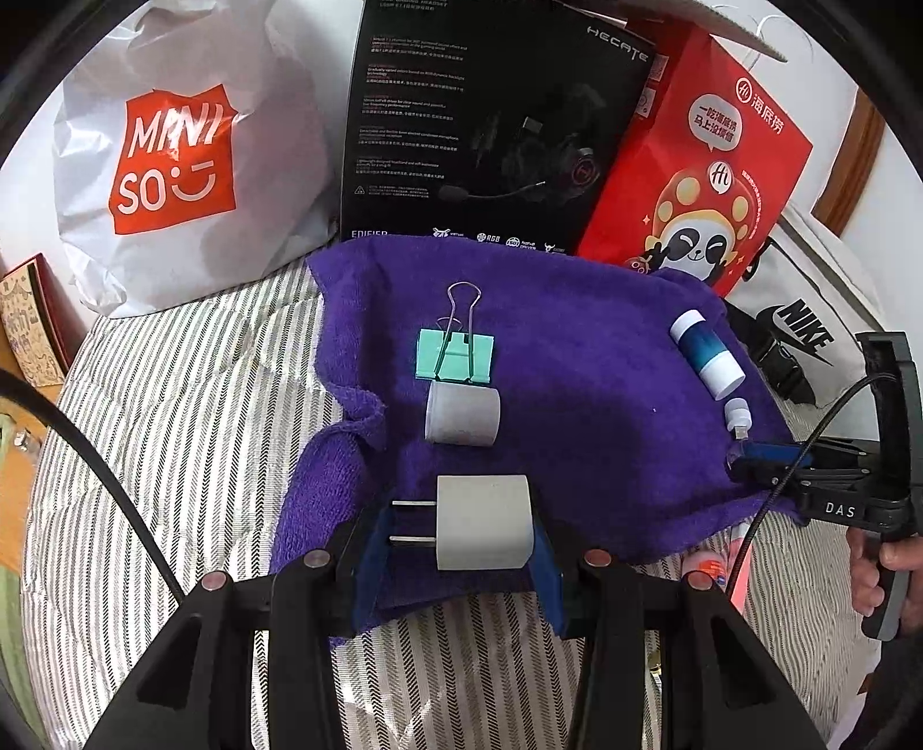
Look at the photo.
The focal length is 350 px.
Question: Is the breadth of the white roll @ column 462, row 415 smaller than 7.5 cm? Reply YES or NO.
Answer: YES

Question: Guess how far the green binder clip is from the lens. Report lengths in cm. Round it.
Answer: 19 cm, roughly.

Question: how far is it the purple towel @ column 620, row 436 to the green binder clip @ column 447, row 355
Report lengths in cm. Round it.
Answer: Roughly 11 cm in a straight line.

